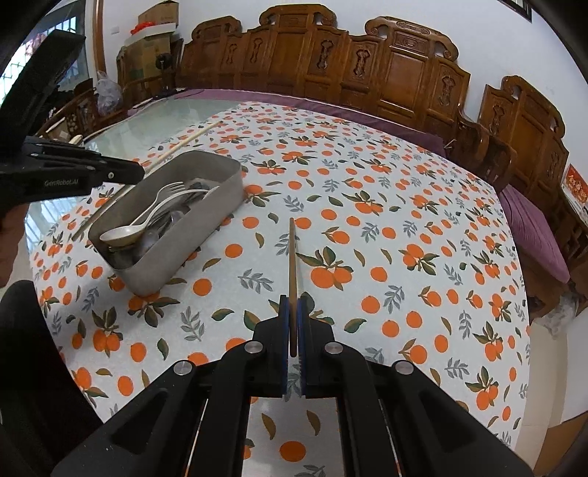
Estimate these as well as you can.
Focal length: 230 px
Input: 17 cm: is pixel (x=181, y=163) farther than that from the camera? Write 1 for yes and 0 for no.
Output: 1
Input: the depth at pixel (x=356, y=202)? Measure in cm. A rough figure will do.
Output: Somewhere near 33 cm.
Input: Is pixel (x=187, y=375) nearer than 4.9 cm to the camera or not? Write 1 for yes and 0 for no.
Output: 0
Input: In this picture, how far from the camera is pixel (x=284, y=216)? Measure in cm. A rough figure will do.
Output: Estimated at 30 cm.
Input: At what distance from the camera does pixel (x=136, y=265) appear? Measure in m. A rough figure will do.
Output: Somewhere near 0.18 m.
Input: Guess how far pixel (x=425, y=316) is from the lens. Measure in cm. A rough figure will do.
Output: Roughly 22 cm from the viewpoint.
